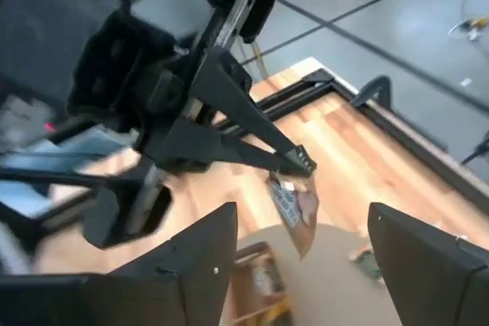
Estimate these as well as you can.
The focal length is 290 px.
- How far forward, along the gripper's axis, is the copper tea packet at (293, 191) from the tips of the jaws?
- 59 mm
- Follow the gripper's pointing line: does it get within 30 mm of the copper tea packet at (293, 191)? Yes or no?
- yes
